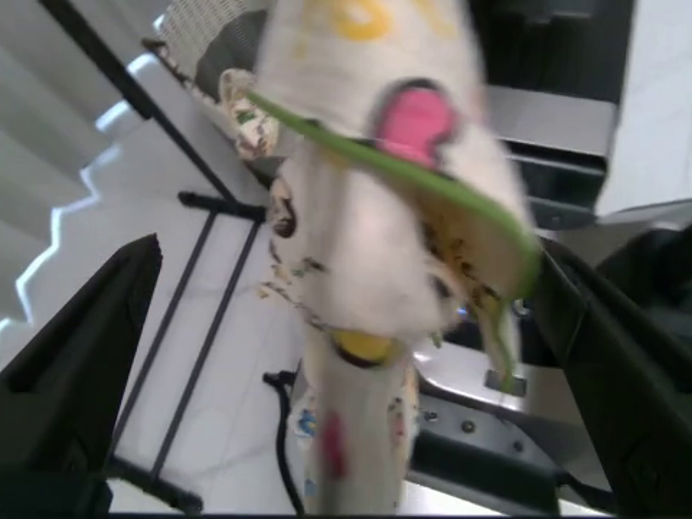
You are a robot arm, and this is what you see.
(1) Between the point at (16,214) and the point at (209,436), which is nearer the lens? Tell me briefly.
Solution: The point at (209,436) is the nearer one.
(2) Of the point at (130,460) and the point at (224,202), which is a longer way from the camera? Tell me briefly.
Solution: The point at (224,202), I'd say.
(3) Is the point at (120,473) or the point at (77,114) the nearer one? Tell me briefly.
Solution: The point at (120,473), it seems.
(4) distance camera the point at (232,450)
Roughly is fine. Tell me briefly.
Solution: Maybe 106 cm.
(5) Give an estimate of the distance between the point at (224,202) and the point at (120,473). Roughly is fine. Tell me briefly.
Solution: Around 73 cm, point to point.
